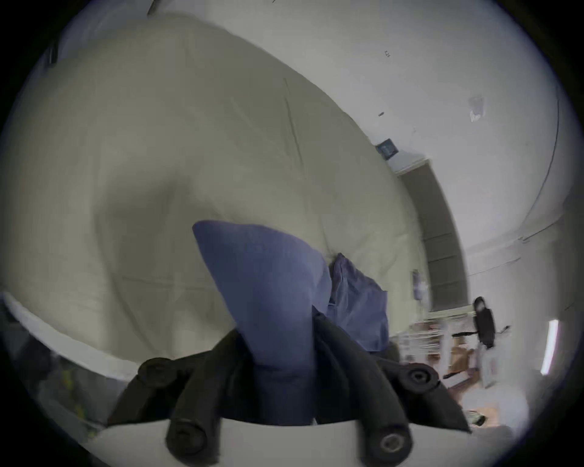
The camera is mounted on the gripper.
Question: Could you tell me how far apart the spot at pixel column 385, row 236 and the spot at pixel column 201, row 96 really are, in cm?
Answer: about 65.5 centimeters

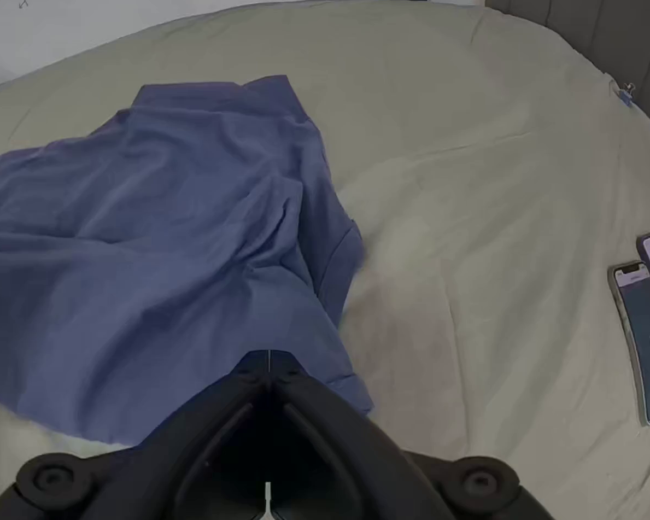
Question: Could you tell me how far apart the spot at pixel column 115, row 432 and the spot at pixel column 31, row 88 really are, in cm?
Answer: about 91.4 centimeters

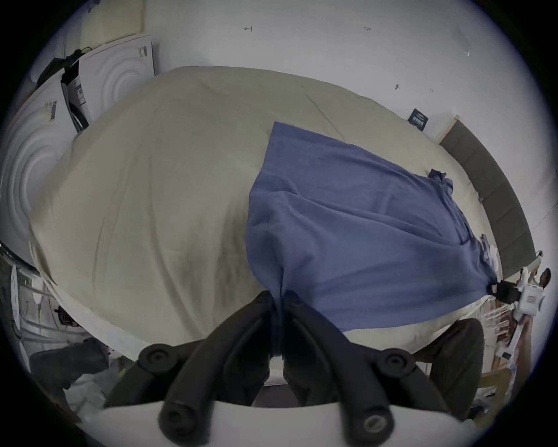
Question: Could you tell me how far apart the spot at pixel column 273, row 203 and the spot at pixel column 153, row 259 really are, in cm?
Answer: about 14.4 centimeters

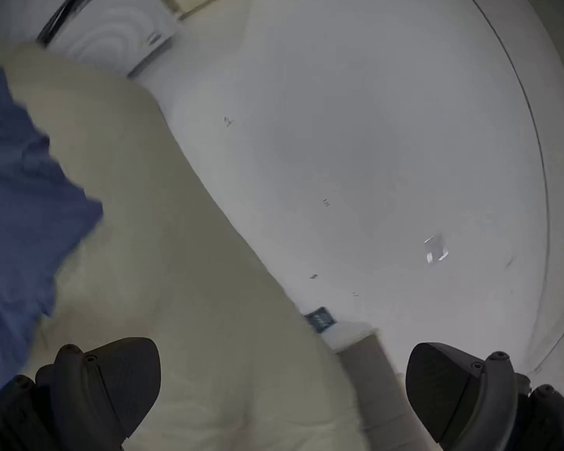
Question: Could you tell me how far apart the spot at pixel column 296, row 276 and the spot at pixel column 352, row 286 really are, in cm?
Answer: about 35.7 centimeters

